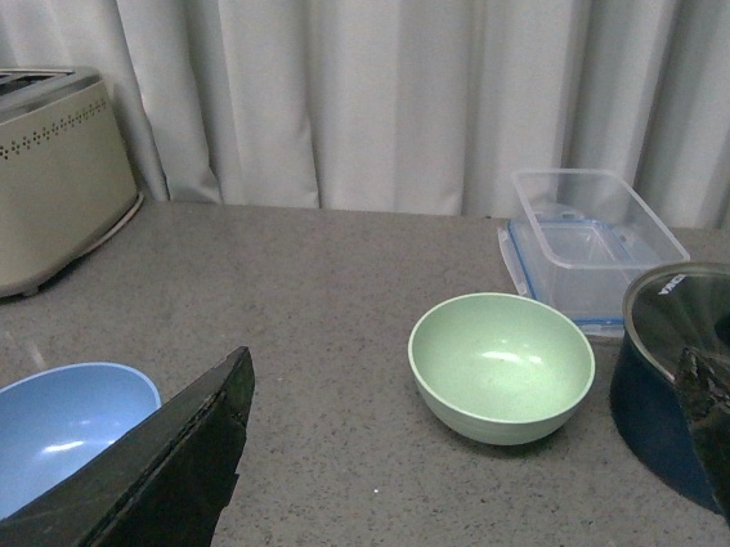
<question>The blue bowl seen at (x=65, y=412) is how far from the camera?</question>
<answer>36.3 cm</answer>
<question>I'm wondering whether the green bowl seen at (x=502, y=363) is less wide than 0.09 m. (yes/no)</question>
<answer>no</answer>
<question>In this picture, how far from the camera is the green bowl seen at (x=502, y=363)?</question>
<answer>42.9 cm</answer>
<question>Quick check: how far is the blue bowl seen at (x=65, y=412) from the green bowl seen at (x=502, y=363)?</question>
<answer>33.2 cm</answer>
